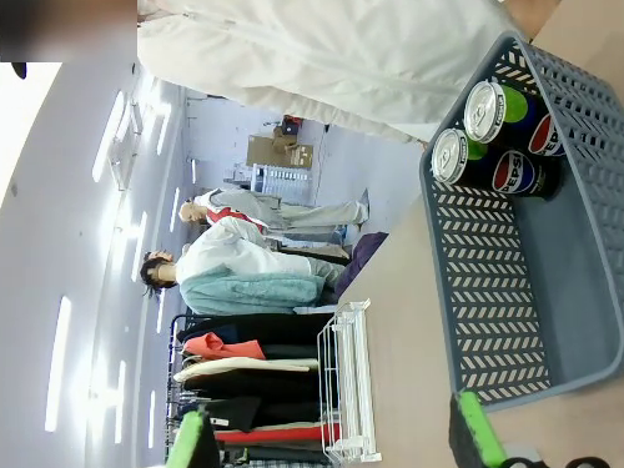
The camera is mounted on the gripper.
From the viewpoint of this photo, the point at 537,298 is 48.2 centimeters away.
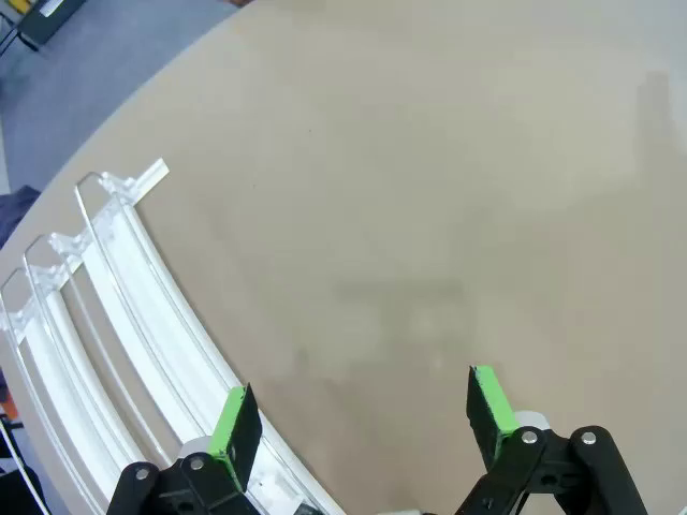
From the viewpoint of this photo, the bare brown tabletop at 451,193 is 24.9 centimeters away.
